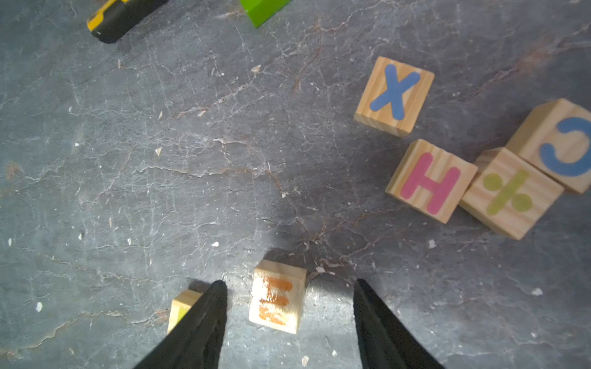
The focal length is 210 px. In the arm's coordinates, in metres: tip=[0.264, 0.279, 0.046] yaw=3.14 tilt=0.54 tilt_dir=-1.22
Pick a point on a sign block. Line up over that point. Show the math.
Sign block: at (280, 279)
Where the gripper would land: (300, 273)
Gap right in the image ≈ -0.011 m
Gap up in the image ≈ -0.003 m
Image right, in the arm's axes = (cos(yaw), sin(yaw)) = (cos(3.14), sin(3.14)) = (-1.000, 0.002)
Image up, in the arm's axes = (-sin(yaw), cos(yaw)) = (-0.002, -1.000)
Move = gap right × image right + gap up × image up = -0.011 × (-1.000, 0.002) + (-0.003) × (-0.002, -1.000) = (0.011, 0.003) m
New position = tip + move = (0.264, 0.279) + (0.011, 0.003) = (0.275, 0.282) m
Length of the move = √(0.011² + 0.003²) = 0.011 m
Lined up before moving (within 0.02 m)? 0.011 < 0.02, so yes
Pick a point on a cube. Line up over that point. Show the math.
Cube: at (509, 195)
Where the gripper would land: (300, 273)
Gap right in the image ≈ 0.101 m
Gap up in the image ≈ 0.044 m
Image right, in the arm's axes = (cos(yaw), sin(yaw)) = (cos(3.14), sin(3.14)) = (-1.000, 0.002)
Image up, in the arm's axes = (-sin(yaw), cos(yaw)) = (-0.002, -1.000)
Move = gap right × image right + gap up × image up = 0.101 × (-1.000, 0.002) + 0.044 × (-0.002, -1.000) = (-0.101, -0.044) m
New position = tip + move = (0.264, 0.279) + (-0.101, -0.044) = (0.163, 0.235) m
Length of the move = √((-0.101)² + (-0.044)²) = 0.110 m
Lined up before moving (within 0.02 m)? 0.110 ≥ 0.02, so no
